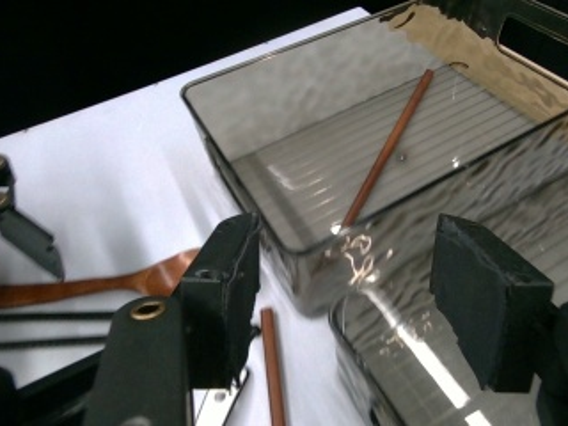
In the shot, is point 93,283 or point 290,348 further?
point 93,283

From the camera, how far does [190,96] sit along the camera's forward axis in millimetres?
260

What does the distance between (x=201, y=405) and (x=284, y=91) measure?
219 millimetres

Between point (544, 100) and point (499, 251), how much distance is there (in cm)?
28.2

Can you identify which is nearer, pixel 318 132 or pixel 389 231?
pixel 389 231

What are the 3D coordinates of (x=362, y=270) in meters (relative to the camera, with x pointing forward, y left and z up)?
(0.209, -0.043, -0.032)

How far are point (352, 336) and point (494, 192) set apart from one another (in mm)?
127

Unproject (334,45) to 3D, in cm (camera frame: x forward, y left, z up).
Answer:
(28.8, -3.8, 12.6)

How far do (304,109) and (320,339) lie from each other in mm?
185

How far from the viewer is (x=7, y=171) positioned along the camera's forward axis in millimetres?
220

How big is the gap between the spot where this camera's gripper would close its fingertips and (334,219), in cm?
15.8

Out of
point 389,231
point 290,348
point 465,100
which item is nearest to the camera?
point 389,231

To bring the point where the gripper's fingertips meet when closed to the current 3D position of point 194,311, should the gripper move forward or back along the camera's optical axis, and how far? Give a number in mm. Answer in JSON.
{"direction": "back", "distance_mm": 42}

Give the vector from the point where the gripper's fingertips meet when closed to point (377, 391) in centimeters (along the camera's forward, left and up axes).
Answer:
(1.9, -1.6, -5.5)

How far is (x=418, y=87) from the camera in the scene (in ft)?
1.10

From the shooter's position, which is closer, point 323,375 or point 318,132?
point 323,375

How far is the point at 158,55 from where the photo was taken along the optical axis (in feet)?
1.52

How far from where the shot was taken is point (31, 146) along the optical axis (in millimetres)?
370

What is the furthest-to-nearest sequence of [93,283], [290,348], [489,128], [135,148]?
[135,148] → [489,128] → [93,283] → [290,348]

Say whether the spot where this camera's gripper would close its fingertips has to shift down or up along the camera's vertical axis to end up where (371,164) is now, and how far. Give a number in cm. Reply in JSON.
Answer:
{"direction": "up", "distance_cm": 4.4}

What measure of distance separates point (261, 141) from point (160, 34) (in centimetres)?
23.0

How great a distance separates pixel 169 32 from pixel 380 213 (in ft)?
1.27

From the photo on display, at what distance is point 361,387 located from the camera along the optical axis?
15.0 centimetres

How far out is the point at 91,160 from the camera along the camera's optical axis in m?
0.35

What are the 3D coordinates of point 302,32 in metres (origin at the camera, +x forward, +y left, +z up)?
(0.426, -0.021, 0.200)

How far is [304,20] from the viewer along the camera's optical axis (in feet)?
1.62

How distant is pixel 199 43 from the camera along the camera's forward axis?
472 millimetres
